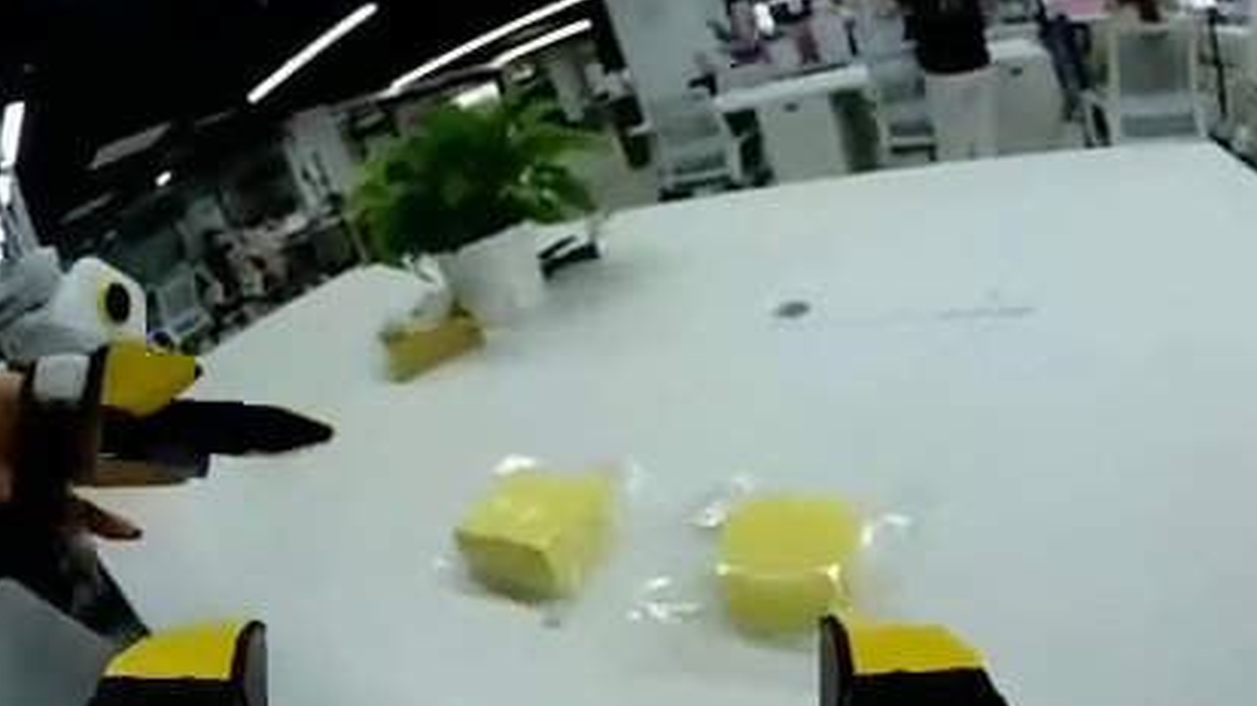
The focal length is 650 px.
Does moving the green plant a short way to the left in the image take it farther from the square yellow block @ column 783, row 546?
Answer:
yes
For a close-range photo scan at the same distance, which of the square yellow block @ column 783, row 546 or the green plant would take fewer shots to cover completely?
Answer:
the square yellow block
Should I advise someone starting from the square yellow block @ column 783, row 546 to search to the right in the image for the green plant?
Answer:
no
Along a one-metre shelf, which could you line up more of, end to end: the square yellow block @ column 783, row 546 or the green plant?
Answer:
the square yellow block
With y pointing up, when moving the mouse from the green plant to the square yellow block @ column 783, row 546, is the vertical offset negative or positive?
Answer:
negative
